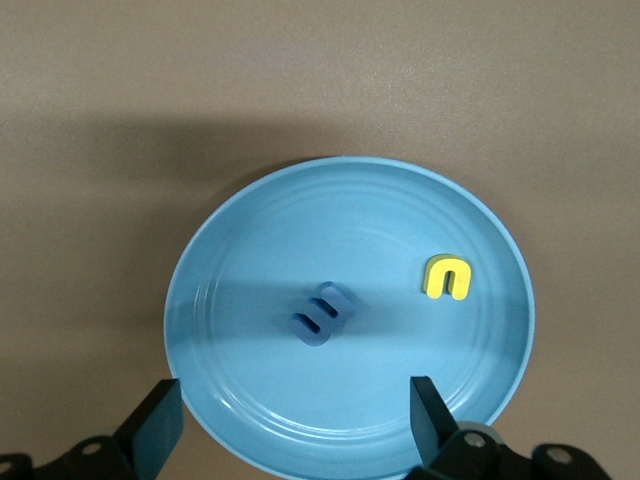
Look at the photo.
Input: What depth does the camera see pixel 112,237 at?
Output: 21.2 centimetres
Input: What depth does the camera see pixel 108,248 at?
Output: 21.3 centimetres
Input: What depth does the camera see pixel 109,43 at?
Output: 18.4 centimetres
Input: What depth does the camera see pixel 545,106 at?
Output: 19.7 centimetres
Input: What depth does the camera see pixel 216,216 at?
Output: 18.4 centimetres
